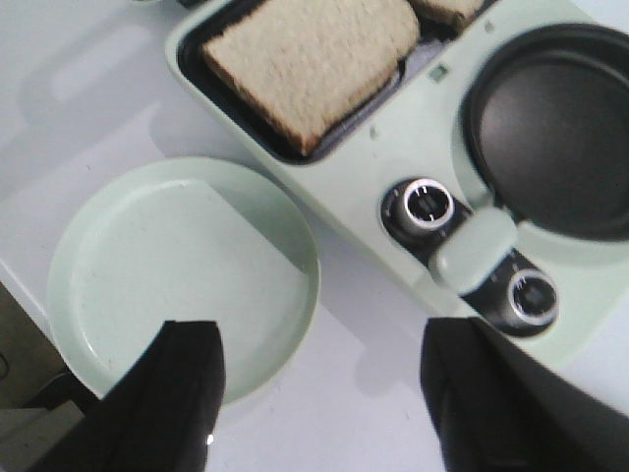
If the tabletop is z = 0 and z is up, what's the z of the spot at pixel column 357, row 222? Its height is 6.0 centimetres.
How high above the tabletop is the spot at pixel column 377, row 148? It's 6.0 centimetres up.
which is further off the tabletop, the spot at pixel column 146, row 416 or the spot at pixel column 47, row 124 It's the spot at pixel column 146, row 416.
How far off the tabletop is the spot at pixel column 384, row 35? Its height is 7.1 centimetres.
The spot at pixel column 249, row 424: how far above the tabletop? Its height is 0.0 centimetres.
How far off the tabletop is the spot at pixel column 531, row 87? It's 5.9 centimetres up.
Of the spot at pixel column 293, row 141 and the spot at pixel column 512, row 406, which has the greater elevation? The spot at pixel column 512, row 406 is higher.
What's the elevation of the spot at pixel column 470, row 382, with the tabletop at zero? Its height is 26.6 centimetres.
